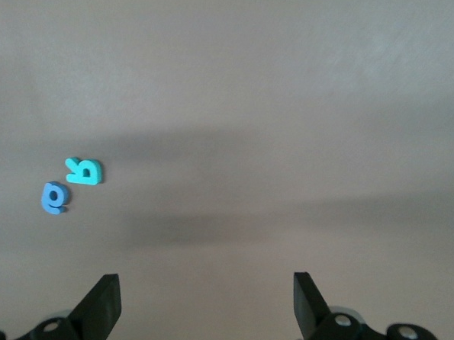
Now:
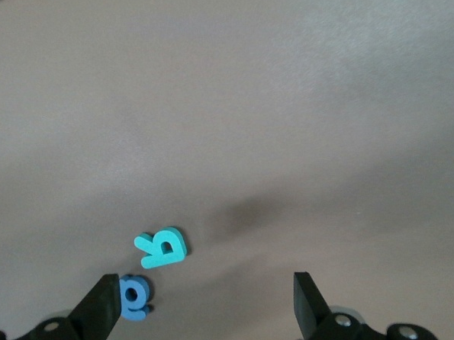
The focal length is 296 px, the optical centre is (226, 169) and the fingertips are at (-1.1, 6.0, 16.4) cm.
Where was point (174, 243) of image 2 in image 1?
[92, 171]
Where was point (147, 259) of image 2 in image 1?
[71, 176]
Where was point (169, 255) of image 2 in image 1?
[86, 178]
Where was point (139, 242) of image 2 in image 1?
[68, 162]
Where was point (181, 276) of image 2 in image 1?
[95, 195]
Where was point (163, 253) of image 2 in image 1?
[83, 176]
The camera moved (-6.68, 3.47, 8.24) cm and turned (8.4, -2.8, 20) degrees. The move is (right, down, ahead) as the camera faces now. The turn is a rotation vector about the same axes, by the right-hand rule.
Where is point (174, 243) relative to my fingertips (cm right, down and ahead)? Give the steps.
In image 1: (92, 171)
Lens distortion: small
Without the rotation = (92, 171) rotated by (-8.4, 2.8, -20) degrees = (122, 257)
Parallax in x = 122 − 174 = -52 px
Pixels from centre = 122 − 226 = -104 px
Depth = (focal length × move right − pixels from centre × move ahead) ÷ parallax = (296 × (-6.68) − (-104) × 8.24) ÷ (-52) = (-1977.28 − (-856.96)) ÷ (-52) = -1120.32 ÷ (-52) = 21.5 cm
Right of the camera = (x − centre x) × depth ÷ focal length = (174 − 226) × 21.5 ÷ 296 = -3.8 cm
Down from the camera = (y − centre y) × depth ÷ focal length = (243 − 169) × 21.5 ÷ 296 = 5.4 cm
From the fingertips = (right, down, depth) − fingertips = (-3.8, 5.4, 21.5) − (-1.1, 6.0, 16.4) = (-2.7, -0.6, 5.1) cm
Is that point where the fingertips would close? no
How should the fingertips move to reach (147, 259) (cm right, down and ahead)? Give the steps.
In image 1: (71, 176)
Lens distortion: small
Without the rotation = (71, 176) rotated by (-8.4, 2.8, -20) degrees = (104, 269)
Parallax in x = 104 − 147 = -43 px
Pixels from centre = 104 − 226 = -122 px
Depth = (focal length × move right − pixels from centre × move ahead) ÷ parallax = (296 × (-6.68) − (-122) × 8.24) ÷ (-43) = (-1977.28 − (-1005.28)) ÷ (-43) = -972 ÷ (-43) = 22.6 cm
Right of the camera = (x − centre x) × depth ÷ focal length = (147 − 226) × 22.6 ÷ 296 = -6.0 cm
Down from the camera = (y − centre y) × depth ÷ focal length = (259 − 169) × 22.6 ÷ 296 = 6.9 cm
From the fingertips = (right, down, depth) − fingertips = (-6.0, 6.9, 22.6) − (-1.1, 6.0, 16.4) = (-4.9, 0.9, 6.2) cm
Is that point where the fingertips would close? no
